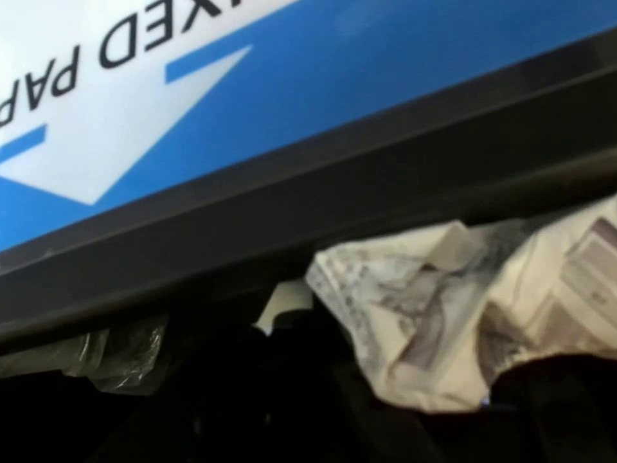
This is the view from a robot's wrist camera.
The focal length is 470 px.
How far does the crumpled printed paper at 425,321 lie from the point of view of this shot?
3.2 in.
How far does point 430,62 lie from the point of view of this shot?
3.8 in.
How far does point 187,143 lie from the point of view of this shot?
4.6 in.
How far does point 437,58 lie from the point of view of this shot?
3.7 in.
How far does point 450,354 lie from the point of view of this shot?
3.0 in.
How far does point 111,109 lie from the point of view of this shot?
5.2 in.
